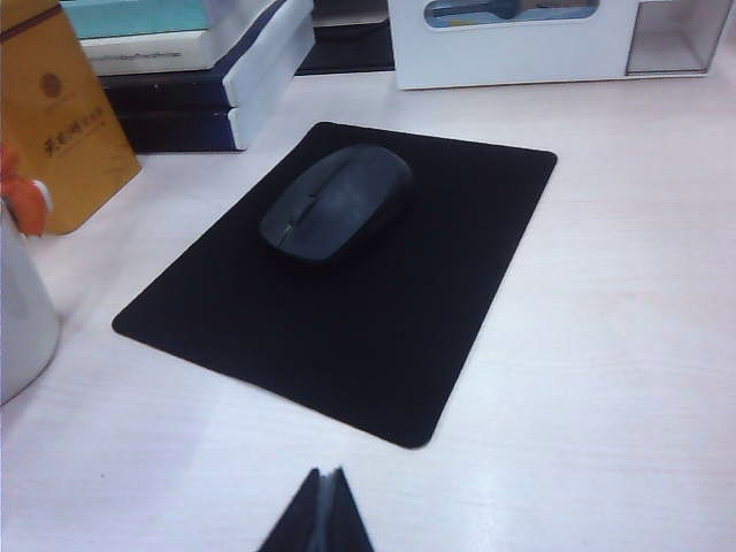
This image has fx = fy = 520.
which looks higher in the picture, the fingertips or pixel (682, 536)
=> the fingertips
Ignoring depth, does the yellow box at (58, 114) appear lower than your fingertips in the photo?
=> no
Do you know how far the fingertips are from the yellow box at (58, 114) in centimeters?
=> 31.9
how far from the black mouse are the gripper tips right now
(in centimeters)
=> 20.3
